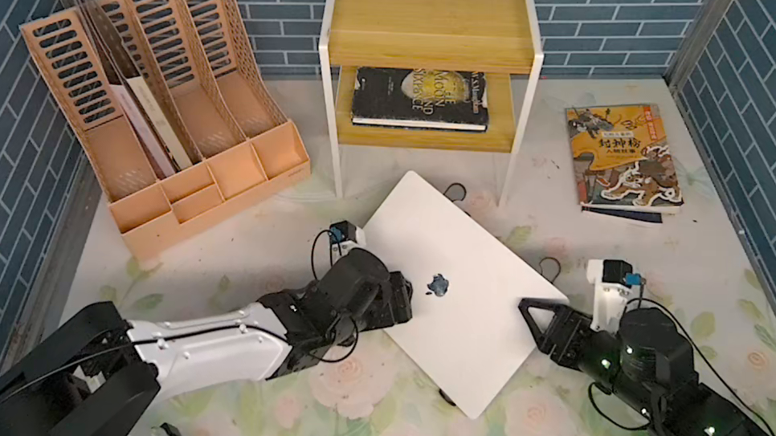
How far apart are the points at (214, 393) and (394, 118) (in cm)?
47.4
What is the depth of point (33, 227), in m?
0.989
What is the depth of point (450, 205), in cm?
89.5
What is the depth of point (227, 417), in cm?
81.7
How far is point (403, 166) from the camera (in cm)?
109.4
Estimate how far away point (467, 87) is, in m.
0.976
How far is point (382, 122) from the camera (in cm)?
93.6
